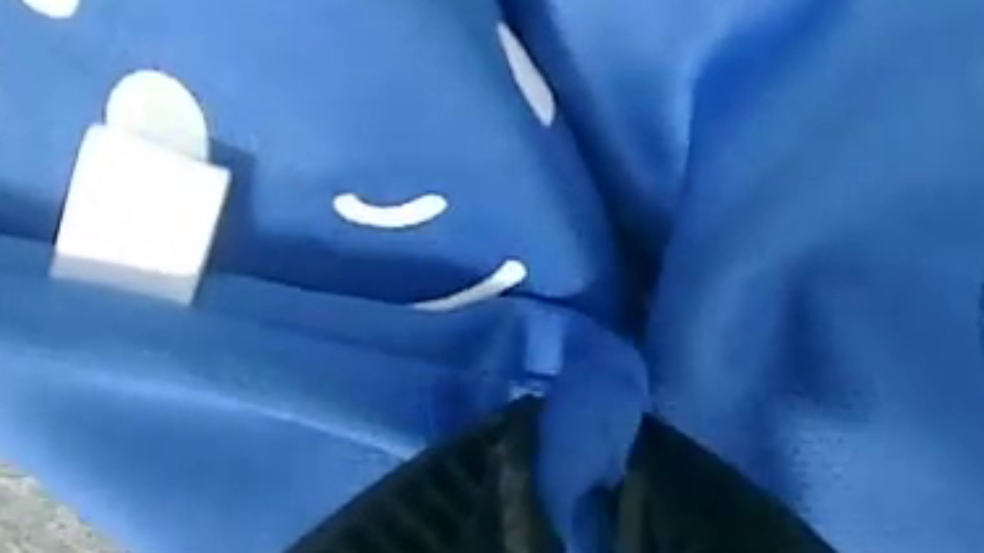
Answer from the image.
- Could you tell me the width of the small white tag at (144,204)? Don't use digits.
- Fifteen millimetres
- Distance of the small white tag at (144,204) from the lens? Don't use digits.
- One hundred twenty-three millimetres
